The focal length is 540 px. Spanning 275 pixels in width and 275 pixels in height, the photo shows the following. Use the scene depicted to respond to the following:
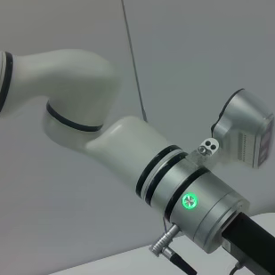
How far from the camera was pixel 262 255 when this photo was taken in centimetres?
46.1

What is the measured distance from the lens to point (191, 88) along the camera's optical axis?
934 mm

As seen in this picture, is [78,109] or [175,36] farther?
[175,36]

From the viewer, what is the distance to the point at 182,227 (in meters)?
0.493

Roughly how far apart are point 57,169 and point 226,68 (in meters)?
0.345

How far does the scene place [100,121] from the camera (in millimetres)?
542

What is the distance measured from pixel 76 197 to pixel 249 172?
0.324 meters

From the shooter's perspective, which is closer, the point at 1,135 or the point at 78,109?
the point at 78,109

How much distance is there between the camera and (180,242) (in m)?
0.892

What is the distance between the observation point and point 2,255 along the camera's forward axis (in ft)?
2.747

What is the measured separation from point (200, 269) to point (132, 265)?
4.90 inches

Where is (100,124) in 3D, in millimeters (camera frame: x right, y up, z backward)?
(-37, 13, -544)

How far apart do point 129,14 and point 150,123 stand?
7.09 inches

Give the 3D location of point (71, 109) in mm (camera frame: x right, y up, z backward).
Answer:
(-64, 27, -528)

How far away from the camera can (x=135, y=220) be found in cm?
91.1

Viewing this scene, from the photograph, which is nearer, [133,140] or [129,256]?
[133,140]

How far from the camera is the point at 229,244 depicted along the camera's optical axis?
0.481 m

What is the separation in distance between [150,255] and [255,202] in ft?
0.809

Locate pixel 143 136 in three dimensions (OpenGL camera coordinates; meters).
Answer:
(0.006, 0.001, -0.524)

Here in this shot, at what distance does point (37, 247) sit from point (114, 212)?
0.137 meters

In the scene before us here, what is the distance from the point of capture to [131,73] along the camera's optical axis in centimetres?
89.9
